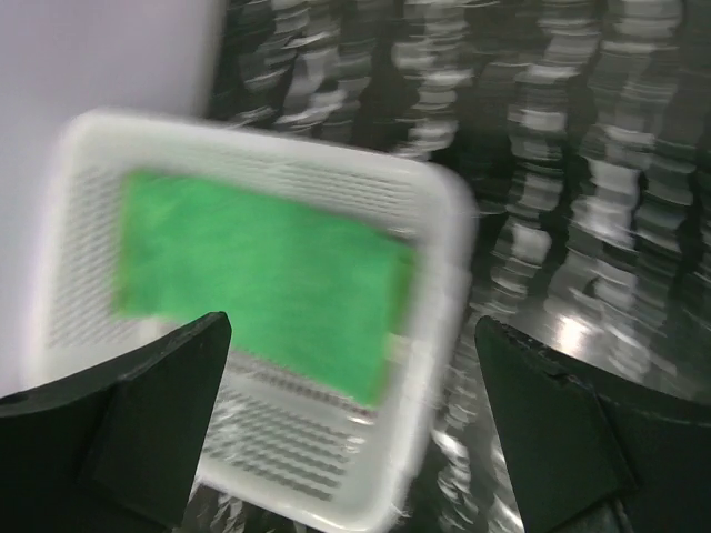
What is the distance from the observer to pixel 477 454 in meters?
0.375

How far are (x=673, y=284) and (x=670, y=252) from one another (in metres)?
0.025

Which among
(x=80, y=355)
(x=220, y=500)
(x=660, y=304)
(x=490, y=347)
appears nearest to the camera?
(x=490, y=347)

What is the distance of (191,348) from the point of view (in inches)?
4.56

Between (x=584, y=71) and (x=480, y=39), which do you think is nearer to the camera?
(x=584, y=71)

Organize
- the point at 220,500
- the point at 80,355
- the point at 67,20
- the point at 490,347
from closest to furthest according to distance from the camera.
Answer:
the point at 490,347 < the point at 67,20 < the point at 80,355 < the point at 220,500

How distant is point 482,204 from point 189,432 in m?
0.313

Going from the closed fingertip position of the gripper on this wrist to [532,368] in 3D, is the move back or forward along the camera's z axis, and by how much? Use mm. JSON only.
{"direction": "back", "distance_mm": 46}

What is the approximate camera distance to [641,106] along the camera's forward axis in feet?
1.095

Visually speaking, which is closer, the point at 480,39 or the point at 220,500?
the point at 480,39

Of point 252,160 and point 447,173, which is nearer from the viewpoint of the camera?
point 252,160

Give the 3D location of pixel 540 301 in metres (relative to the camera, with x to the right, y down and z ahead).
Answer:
(0.152, 0.026, 0.358)

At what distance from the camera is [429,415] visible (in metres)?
0.385

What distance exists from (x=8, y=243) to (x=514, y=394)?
1.375 feet

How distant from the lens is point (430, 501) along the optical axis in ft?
1.270

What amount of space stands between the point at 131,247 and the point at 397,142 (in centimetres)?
27.7

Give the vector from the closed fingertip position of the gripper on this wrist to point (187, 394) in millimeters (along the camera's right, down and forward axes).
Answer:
(-43, 13, -36)

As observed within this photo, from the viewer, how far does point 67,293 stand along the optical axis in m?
0.398

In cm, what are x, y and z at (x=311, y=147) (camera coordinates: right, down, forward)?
(-3.2, -8.6, 30.1)

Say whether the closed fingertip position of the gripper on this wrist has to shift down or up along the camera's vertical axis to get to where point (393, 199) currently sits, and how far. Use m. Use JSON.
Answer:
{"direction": "up", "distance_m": 0.073}

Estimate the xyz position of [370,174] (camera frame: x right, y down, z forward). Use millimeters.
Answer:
(9, -65, 294)

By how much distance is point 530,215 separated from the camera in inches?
14.13

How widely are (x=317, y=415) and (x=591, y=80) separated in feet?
1.217

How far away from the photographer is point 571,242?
1.148ft

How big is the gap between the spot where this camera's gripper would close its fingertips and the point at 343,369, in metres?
0.243

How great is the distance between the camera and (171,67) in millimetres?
455
